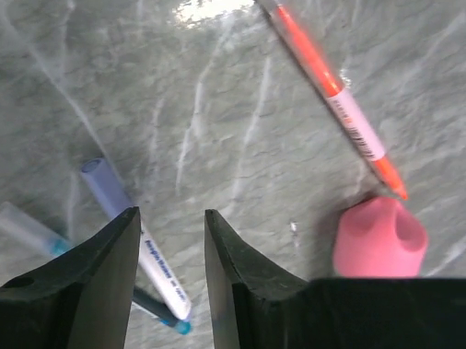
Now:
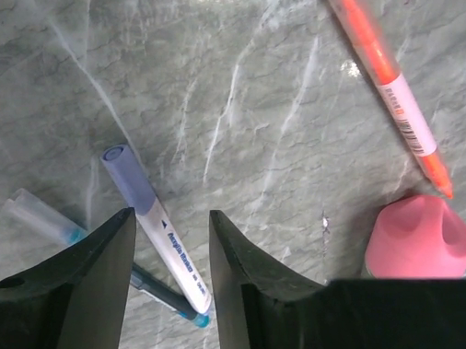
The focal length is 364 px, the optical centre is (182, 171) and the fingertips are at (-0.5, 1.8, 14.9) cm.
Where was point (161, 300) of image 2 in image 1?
[144, 308]
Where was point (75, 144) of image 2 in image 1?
[55, 158]
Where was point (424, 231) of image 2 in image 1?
[381, 230]
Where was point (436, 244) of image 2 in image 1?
[393, 241]
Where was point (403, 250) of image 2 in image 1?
[364, 248]
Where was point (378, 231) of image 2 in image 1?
[342, 233]
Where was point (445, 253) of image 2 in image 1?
[401, 249]
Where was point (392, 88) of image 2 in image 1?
[339, 100]
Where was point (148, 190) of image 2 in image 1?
[125, 200]
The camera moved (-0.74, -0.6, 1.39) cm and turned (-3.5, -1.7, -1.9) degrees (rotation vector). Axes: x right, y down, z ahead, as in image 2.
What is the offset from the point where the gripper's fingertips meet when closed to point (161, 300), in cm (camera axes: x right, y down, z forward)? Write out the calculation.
Match in image 1: (144, 308)
Lens distortion: small
With the camera's turn undone = (144, 308) rotated by (3.5, 1.7, 1.9) degrees = (152, 282)
Disparity in y = 282 - 300 = -18 px
Pixels from centre = 282 - 171 = 111 px
Depth = (focal length · move down - pixels from centre · move ahead) / disparity = (364 · (-0.6) - 111 · 1.39) / (-18) = (-218.4 - 154.29) / (-18) = -372.69 / (-18) = 20.7 cm
Right of the camera = (x - centre x) · depth / focal length = (161 - 182) · 20.7 / 364 = -1.2 cm
Down from the camera = (y - centre y) · depth / focal length = (300 - 171) · 20.7 / 364 = 7.3 cm
Offset = (right, down, depth) - fingertips = (-1.2, 7.3, 20.7) - (-0.5, 1.8, 14.9) = (-0.7, 5.5, 5.8) cm
Between the fingers? no
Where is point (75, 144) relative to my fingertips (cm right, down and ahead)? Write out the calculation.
Match in image 1: (55, 158)
Lens distortion: small
With the camera's turn undone = (55, 158) rotated by (3.5, 1.7, 1.9) degrees = (67, 132)
Disparity in y = 132 - 144 = -12 px
Pixels from centre = 132 - 171 = -39 px
Depth = (focal length · move down - pixels from centre · move ahead) / disparity = (364 · (-0.6) - (-39) · 1.39) / (-12) = (-218.4 - (-54.21)) / (-12) = -164.19 / (-12) = 13.7 cm
Right of the camera = (x - centre x) · depth / focal length = (75 - 182) · 13.7 / 364 = -4.0 cm
Down from the camera = (y - centre y) · depth / focal length = (144 - 171) · 13.7 / 364 = -1.0 cm
Offset = (right, down, depth) - fingertips = (-4.0, -1.0, 13.7) - (-0.5, 1.8, 14.9) = (-3.5, -2.8, -1.2) cm
Between the fingers? no
